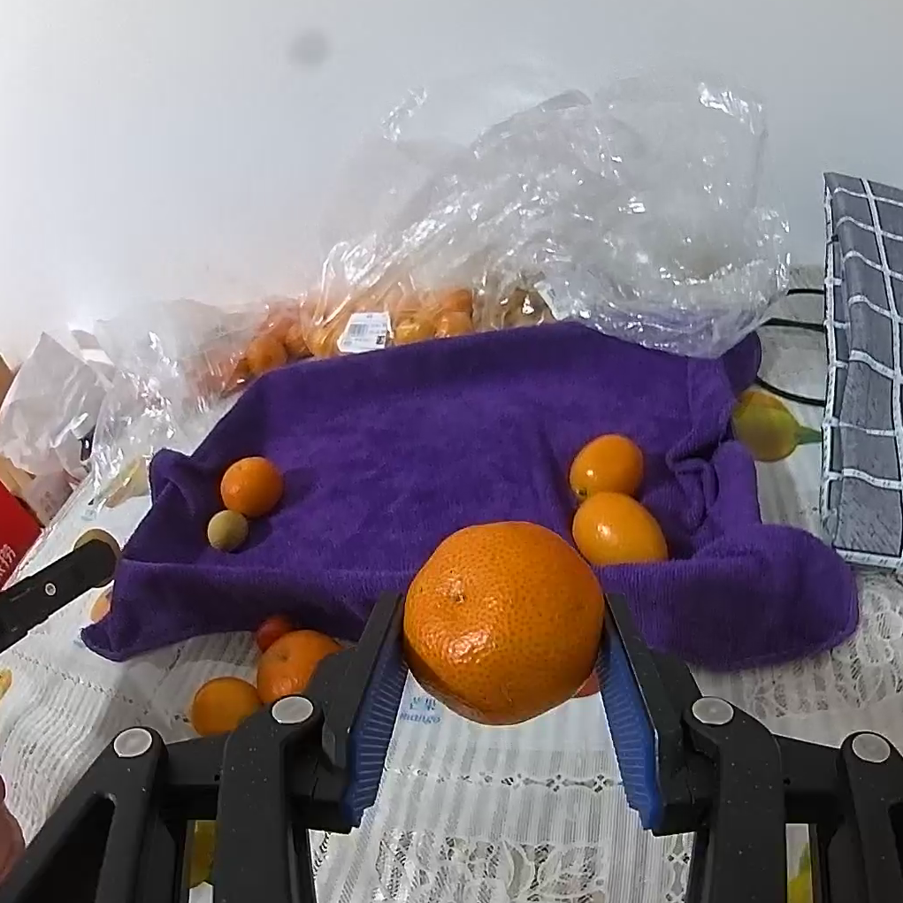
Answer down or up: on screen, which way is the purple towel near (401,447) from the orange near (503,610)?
up
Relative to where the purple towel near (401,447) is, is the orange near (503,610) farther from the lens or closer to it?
closer
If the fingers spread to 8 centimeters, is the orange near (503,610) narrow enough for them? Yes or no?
yes
